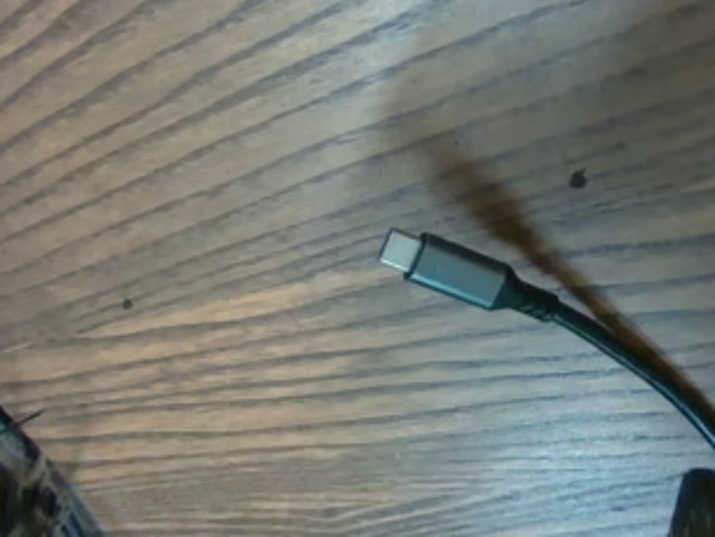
Input: How far does the spot at (223, 512) lie from the point of view of this shot in mm?
Output: Depth: 250 mm.
Input: Looking at this photo, what's the depth of the spot at (545, 287) in mm?
Output: About 184 mm.
Input: Where along the depth axis is the spot at (233, 338), counting from the camera in mm?
Output: I'd estimate 220 mm.
Input: does the spot at (455, 268) sit further than 440 mm away from the lens
Return a boolean.
Output: False
